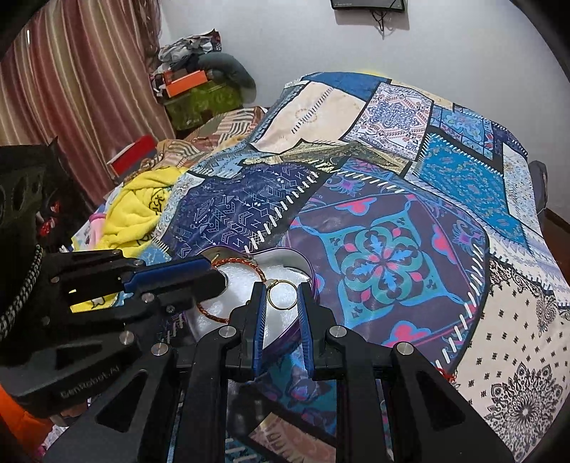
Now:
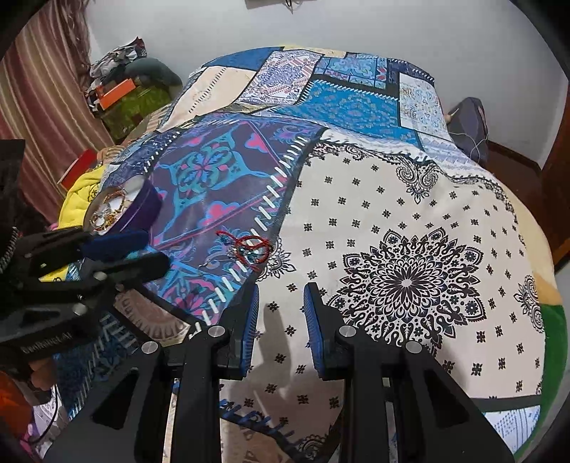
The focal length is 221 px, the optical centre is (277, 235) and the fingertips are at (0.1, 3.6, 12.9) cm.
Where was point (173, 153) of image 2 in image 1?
[321, 213]
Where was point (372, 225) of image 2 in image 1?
[513, 359]
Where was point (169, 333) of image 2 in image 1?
out of view
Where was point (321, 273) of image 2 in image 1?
[475, 401]
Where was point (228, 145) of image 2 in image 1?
[413, 238]
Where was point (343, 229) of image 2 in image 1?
[497, 362]
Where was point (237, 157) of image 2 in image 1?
[429, 264]
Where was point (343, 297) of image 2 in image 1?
[487, 421]
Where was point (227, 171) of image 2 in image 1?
[422, 285]
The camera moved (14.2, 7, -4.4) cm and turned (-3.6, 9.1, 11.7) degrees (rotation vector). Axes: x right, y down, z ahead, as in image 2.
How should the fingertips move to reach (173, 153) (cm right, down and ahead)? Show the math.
Match in image 1: (321, 213)
Lens distortion: too large to triangulate
Depth by eye: about 25.5 cm
Right of the camera: about -13.8 cm
Down from the camera: about -10.9 cm
Offset = (right, down, depth) - fingertips = (-13.8, -10.9, 25.5) - (0.1, 3.6, 12.9) = (-13.9, -14.5, 12.6) cm
Would closing now pinch that exact spot? no
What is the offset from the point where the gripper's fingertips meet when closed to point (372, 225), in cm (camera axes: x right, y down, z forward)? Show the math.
Match in image 1: (513, 359)
Lens distortion: too large to triangulate
Depth by eye: about 16.4 cm
Right of the camera: about 7.5 cm
Down from the camera: about -0.8 cm
Offset = (right, down, depth) - fingertips = (7.5, -0.8, 16.4) - (0.1, 3.6, 12.9) = (7.4, -4.4, 3.5) cm
Would closing now pinch that exact spot? no
